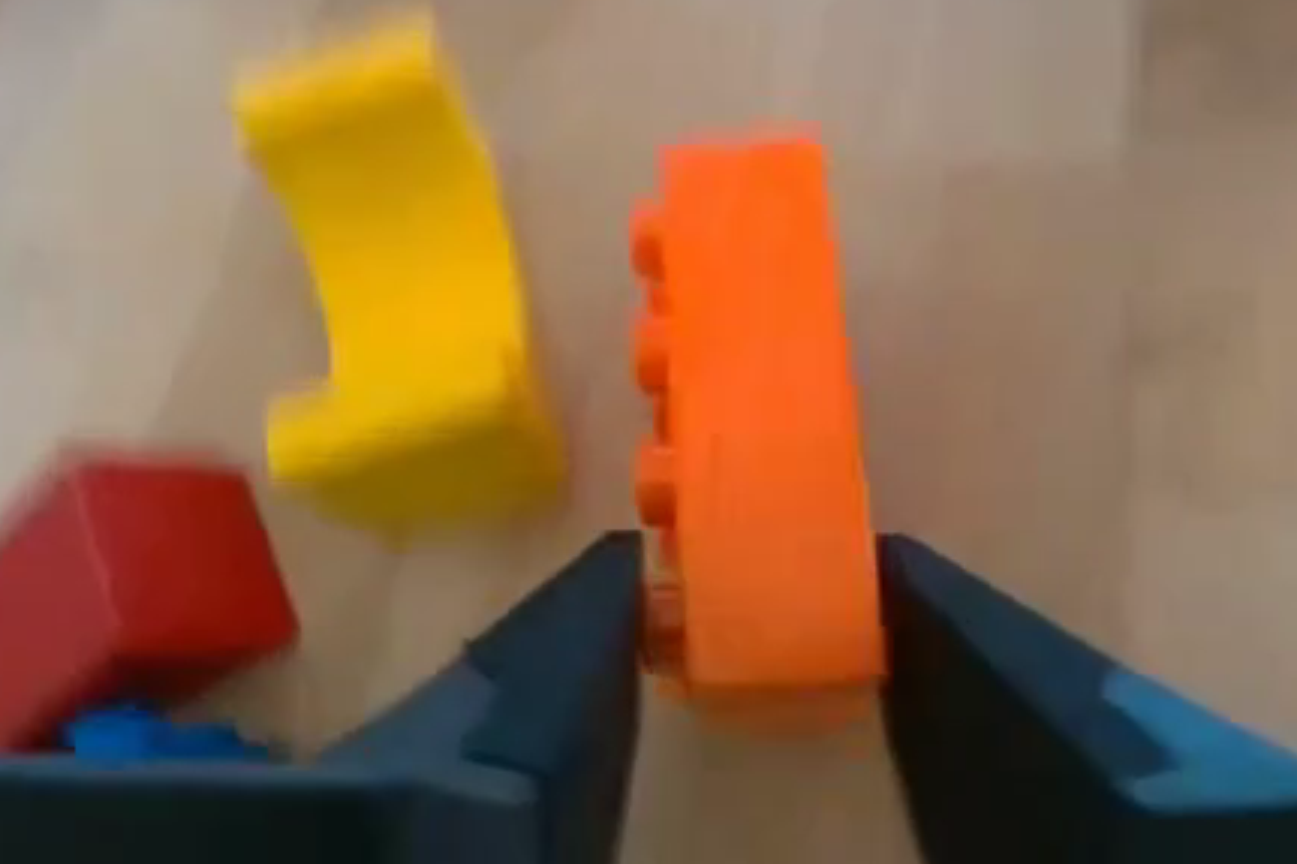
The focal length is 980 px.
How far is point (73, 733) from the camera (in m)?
0.115
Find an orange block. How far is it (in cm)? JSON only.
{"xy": [750, 413], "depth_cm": 9.8}
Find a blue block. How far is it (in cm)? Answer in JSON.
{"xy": [151, 739], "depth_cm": 11.1}
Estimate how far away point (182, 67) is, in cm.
18.9
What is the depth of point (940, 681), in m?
0.081
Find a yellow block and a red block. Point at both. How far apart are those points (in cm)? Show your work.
Yellow block: pixel (407, 281), depth ≈ 13.8 cm
Red block: pixel (85, 603), depth ≈ 11.7 cm
Gap across the image ≈ 5.4 cm
Depth gap = 13.8 - 11.7 = 2.1 cm
Total distance = √(gap across the image² + depth gap²) = √(5.4² + 2.1²) = 5.8 cm
